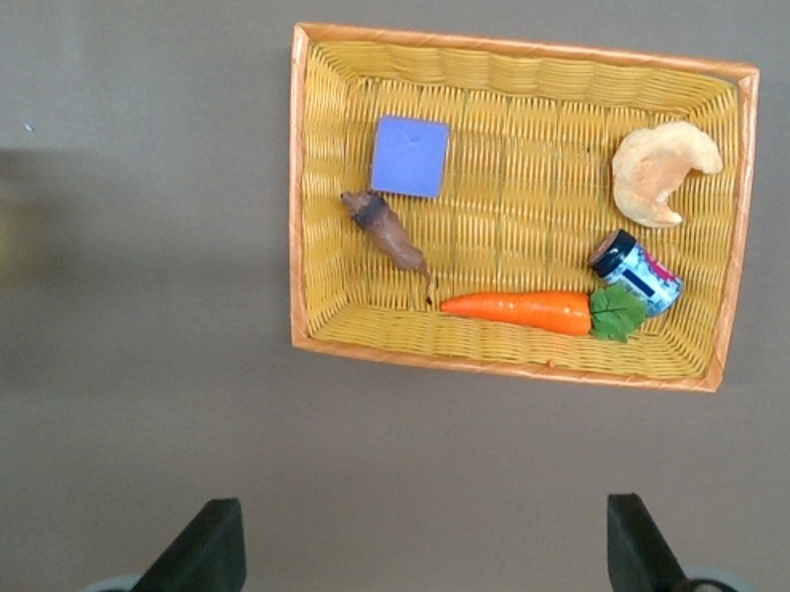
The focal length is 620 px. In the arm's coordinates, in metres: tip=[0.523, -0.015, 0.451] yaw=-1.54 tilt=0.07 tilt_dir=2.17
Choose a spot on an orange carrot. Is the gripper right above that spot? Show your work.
Orange carrot: at (549, 309)
Where the gripper would land: (481, 269)
Error right in the image ≈ 0.064 m
Error up in the image ≈ -0.034 m
Image right, in the arm's axes = (cos(yaw), sin(yaw)) = (cos(-1.54), sin(-1.54)) = (0.031, -1.000)
Image up, in the arm's axes = (-sin(yaw), cos(yaw)) = (1.000, 0.031)
Move = error right × image right + error up × image up = 0.064 × (0.031, -1.000) + (-0.034) × (1.000, 0.031) = (-0.032, -0.065) m
Goal = tip + move = (0.523, -0.015) + (-0.032, -0.065) = (0.491, -0.080) m
Length of the move = √((-0.032)² + (-0.065)²) = 0.072 m
Lined up (within 0.02 m)? 0.072 ≥ 0.02, so no
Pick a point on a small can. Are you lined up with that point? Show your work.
Small can: at (619, 260)
Where the gripper would land: (481, 269)
Error right in the image ≈ 0.124 m
Error up in the image ≈ 0.014 m
Image right, in the arm's axes = (cos(yaw), sin(yaw)) = (cos(-1.54), sin(-1.54)) = (0.031, -1.000)
Image up, in the arm's axes = (-sin(yaw), cos(yaw)) = (1.000, 0.031)
Move = error right × image right + error up × image up = 0.124 × (0.031, -1.000) + 0.014 × (1.000, 0.031) = (0.018, -0.124) m
Goal = tip + move = (0.523, -0.015) + (0.018, -0.124) = (0.541, -0.139) m
Length of the move = √(0.018² + (-0.124)²) = 0.125 m
Lined up (within 0.02 m)? 0.125 ≥ 0.02, so no
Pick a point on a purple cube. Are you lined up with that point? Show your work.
Purple cube: at (410, 149)
Where the gripper would land: (481, 269)
Error right in the image ≈ -0.059 m
Error up in the image ≈ 0.113 m
Image right, in the arm's axes = (cos(yaw), sin(yaw)) = (cos(-1.54), sin(-1.54)) = (0.031, -1.000)
Image up, in the arm's axes = (-sin(yaw), cos(yaw)) = (1.000, 0.031)
Move = error right × image right + error up × image up = -0.059 × (0.031, -1.000) + 0.113 × (1.000, 0.031) = (0.111, 0.063) m
Goal = tip + move = (0.523, -0.015) + (0.111, 0.063) = (0.634, 0.048) m
Length of the move = √(0.111² + 0.063²) = 0.128 m
Lined up (within 0.02 m)? 0.128 ≥ 0.02, so no
